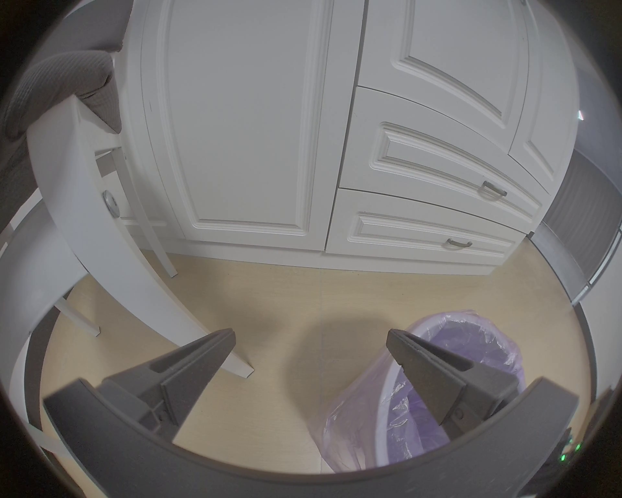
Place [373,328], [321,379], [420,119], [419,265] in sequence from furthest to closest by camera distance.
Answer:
[419,265]
[373,328]
[321,379]
[420,119]

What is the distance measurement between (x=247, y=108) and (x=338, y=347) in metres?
0.495

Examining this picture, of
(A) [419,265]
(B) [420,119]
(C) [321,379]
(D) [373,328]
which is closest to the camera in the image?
(B) [420,119]

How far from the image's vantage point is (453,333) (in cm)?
16.0

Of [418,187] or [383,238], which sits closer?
[418,187]

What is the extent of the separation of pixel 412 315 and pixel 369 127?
465mm

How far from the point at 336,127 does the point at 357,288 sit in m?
0.396

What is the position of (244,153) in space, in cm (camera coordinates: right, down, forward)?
(-11.9, -17.3, 26.7)

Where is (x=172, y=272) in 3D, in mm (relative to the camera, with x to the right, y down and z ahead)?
(-413, 68, 412)

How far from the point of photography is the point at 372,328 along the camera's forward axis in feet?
1.244

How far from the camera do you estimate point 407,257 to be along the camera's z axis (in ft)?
1.456

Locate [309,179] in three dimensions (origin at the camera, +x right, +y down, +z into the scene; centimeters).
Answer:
(-0.2, -13.2, 30.3)

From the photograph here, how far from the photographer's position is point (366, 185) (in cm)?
30.6

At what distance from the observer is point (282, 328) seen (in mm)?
364

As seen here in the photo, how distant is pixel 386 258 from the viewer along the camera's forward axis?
46.2 centimetres

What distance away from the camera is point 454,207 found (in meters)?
0.318

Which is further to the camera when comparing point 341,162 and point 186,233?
point 186,233

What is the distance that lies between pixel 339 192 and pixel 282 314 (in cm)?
30.8

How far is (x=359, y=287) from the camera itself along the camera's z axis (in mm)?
465

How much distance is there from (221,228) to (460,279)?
0.831m

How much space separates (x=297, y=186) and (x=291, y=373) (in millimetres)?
376

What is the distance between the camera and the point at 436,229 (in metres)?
0.372

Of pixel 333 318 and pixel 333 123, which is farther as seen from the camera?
pixel 333 318
